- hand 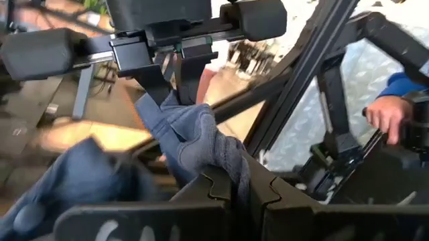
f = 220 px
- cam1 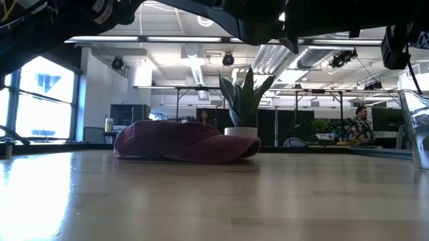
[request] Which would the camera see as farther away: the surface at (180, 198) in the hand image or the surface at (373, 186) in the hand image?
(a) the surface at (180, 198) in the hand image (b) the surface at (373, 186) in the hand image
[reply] b
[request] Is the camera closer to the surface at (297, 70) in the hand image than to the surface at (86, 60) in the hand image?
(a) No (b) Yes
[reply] a
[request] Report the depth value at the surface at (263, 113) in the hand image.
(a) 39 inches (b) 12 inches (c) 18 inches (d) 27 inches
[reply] b
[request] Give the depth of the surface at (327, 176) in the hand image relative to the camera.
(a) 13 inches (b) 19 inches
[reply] b
